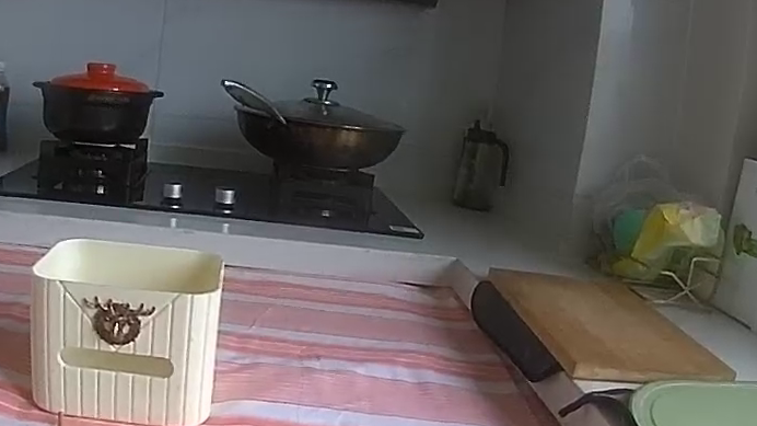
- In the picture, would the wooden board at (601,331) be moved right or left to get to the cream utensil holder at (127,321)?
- Left.
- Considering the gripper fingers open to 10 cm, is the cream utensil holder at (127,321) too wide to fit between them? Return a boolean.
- True
